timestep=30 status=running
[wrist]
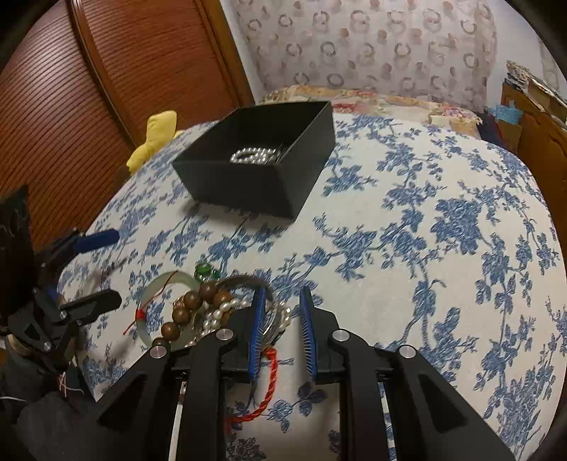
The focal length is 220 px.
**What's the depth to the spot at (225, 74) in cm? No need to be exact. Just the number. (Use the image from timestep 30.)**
100

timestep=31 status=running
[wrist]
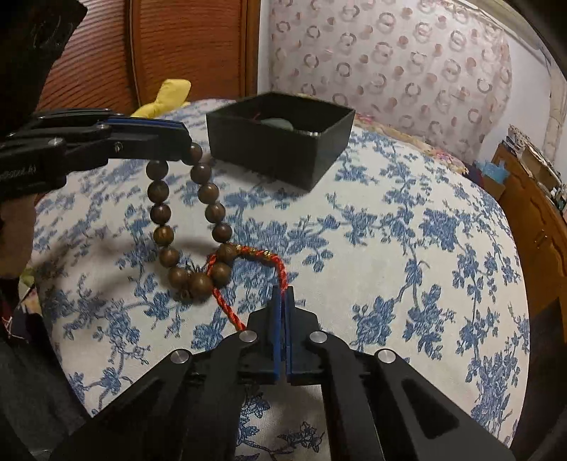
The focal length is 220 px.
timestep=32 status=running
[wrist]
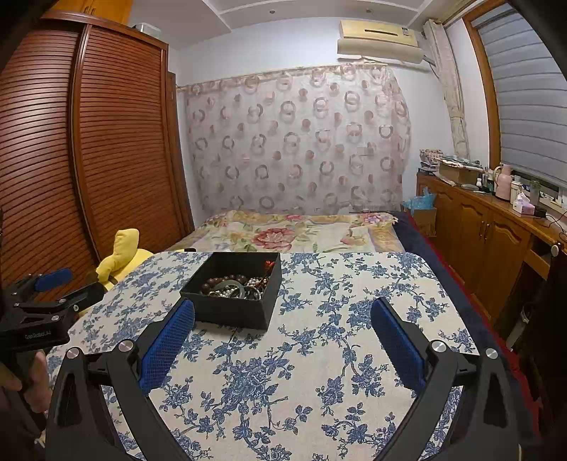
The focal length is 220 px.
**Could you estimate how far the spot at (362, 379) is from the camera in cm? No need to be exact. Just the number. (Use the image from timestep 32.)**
20

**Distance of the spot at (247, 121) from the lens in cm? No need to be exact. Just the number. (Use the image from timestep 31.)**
18

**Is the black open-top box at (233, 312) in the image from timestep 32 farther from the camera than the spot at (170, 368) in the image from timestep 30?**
yep

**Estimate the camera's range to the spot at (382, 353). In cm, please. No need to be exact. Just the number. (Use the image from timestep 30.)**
7

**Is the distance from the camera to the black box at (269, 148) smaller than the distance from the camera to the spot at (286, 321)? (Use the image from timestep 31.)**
nope

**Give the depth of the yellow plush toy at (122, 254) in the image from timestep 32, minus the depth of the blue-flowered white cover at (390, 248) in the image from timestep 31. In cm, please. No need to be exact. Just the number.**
44

